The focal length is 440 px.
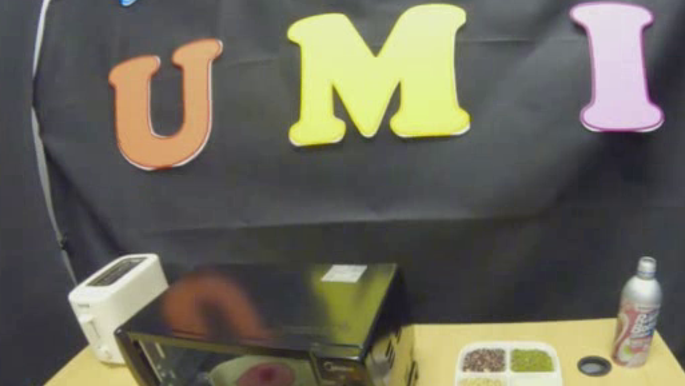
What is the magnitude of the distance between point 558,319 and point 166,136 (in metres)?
0.903

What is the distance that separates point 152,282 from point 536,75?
835mm

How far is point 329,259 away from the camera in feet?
2.689

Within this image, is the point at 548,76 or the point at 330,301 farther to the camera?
the point at 548,76

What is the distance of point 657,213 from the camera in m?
0.629

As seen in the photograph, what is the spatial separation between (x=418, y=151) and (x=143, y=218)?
0.615 metres

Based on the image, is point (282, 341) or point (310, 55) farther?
point (310, 55)

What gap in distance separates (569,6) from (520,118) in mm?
270

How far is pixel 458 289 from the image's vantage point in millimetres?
764

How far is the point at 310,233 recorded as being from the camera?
0.822 meters

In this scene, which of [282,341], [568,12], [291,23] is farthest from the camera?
[291,23]

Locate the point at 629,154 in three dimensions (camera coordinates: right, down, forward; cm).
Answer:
(49.7, -9.5, 63.4)

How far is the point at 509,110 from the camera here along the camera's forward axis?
0.695 meters

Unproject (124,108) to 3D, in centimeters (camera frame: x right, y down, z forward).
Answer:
(-50.2, -22.2, 84.8)

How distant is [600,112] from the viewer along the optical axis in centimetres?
63.8

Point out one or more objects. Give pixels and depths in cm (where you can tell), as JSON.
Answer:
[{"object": "oven", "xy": [283, 305], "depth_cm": 48.5}, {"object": "small dark ring", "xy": [593, 365]}]

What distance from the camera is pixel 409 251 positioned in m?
0.777

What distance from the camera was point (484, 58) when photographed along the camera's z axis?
2.288ft
